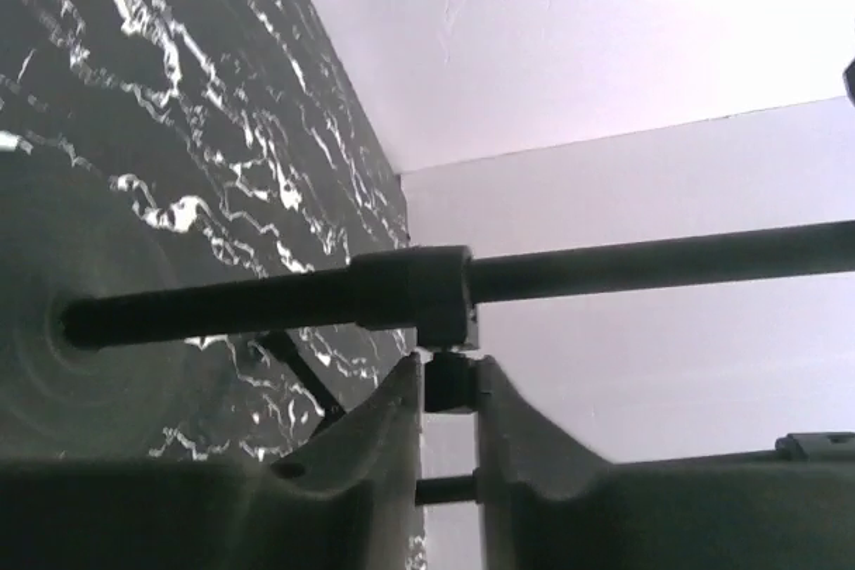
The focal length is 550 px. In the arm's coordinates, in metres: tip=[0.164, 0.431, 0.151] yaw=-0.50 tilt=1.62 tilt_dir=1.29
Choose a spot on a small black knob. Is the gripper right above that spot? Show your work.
Small black knob: at (450, 379)
Where the gripper would land: (27, 428)
Offset right in the image ≈ -0.003 m
Offset up in the image ≈ -0.009 m (as if seen from straight overhead; perspective puts the point's pixel above the landing spot)
Image right, in the arm's axes = (cos(yaw), sin(yaw)) = (cos(-0.50), sin(-0.50)) = (0.878, -0.479)
Image up, in the arm's axes = (-sin(yaw), cos(yaw)) = (0.479, 0.878)
Move = offset right * image right + offset up * image up = -0.003 * (0.878, -0.479) + (-0.009) * (0.479, 0.878) = (-0.007, -0.006) m
Target = tip + move = (0.164, 0.431) + (-0.007, -0.006) = (0.157, 0.425) m
Distance to move = sqrt((-0.007)^2 + (-0.006)^2) = 0.009 m
Lined up (within 0.02 m)? 0.009 < 0.02, so yes
